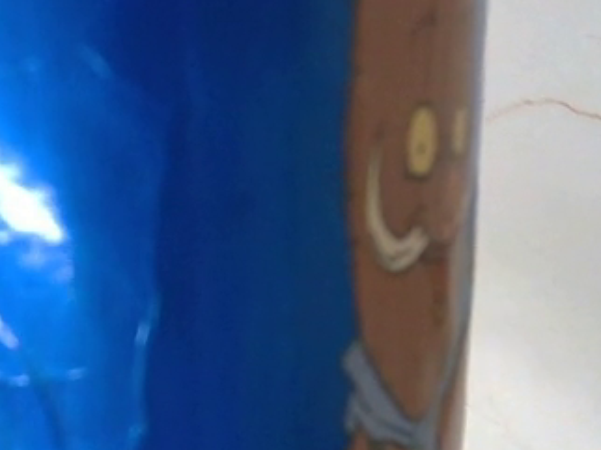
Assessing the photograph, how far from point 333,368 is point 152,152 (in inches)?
0.94

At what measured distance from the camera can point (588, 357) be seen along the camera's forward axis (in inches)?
9.60

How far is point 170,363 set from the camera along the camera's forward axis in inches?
2.09

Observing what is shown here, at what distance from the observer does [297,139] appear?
0.060 meters

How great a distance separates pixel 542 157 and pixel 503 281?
0.166 feet

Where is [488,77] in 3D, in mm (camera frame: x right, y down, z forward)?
(75, -59, 318)

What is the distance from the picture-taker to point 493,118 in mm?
307

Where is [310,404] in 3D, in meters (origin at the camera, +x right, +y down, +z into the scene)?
(0.001, 0.015, 0.060)

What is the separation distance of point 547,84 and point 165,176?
0.274 meters

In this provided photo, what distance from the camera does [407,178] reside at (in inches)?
2.81

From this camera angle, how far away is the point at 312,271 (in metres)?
0.061

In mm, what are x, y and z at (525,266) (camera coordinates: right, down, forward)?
(79, 15, 270)

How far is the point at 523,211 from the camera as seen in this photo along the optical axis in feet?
0.919

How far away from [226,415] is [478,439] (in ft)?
0.692

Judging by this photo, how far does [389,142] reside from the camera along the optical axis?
0.225 ft

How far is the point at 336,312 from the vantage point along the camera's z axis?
63 millimetres

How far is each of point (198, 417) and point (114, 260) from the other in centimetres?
1.3
